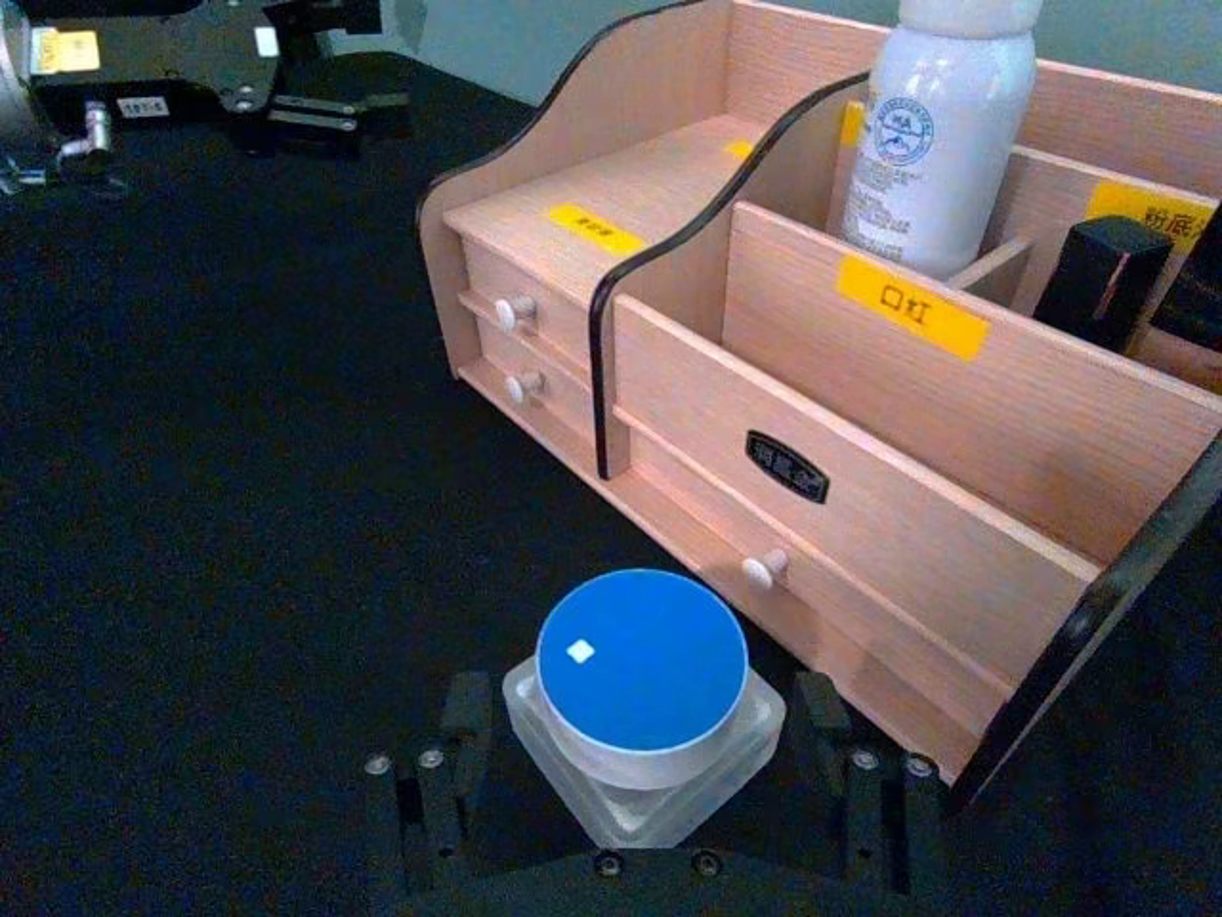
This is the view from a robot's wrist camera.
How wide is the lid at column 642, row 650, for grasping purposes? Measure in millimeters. 52 millimetres.
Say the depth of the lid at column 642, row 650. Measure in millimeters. 191 millimetres.
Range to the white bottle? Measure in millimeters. 200 millimetres.
